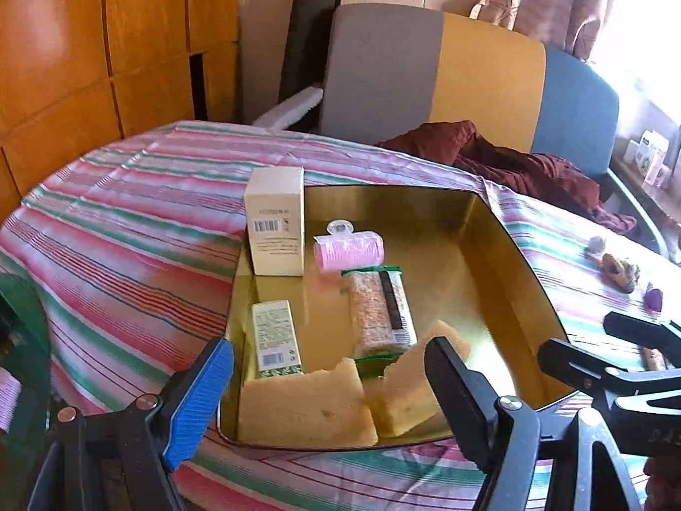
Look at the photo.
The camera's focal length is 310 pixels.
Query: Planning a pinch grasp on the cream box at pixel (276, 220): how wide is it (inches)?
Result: 2.0 inches
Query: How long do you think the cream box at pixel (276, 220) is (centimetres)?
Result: 10.8 centimetres
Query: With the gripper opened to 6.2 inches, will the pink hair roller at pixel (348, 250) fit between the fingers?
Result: yes
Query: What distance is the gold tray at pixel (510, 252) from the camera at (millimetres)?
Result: 288 millimetres
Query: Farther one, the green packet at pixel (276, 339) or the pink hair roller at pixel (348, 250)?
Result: the pink hair roller
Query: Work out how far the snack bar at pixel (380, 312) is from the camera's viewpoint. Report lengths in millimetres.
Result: 252 millimetres
